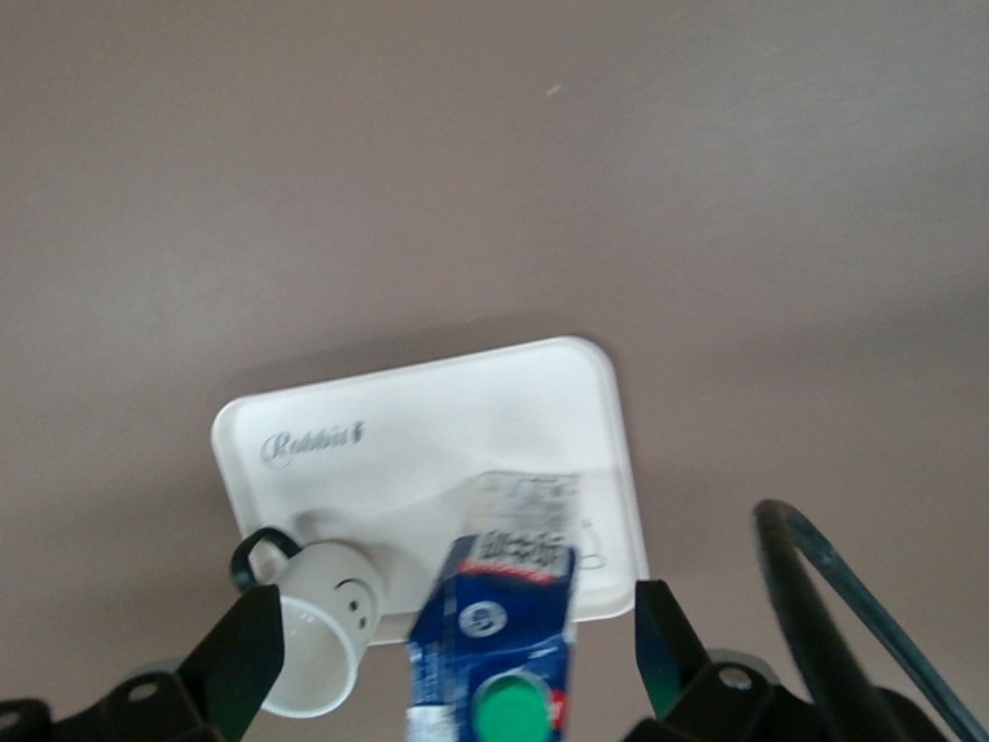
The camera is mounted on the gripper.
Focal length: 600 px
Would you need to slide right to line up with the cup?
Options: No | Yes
No
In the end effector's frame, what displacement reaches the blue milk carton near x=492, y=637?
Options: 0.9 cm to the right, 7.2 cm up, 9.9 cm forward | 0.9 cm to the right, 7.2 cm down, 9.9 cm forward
0.9 cm to the right, 7.2 cm down, 9.9 cm forward
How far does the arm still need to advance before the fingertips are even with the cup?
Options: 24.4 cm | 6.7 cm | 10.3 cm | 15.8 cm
24.4 cm
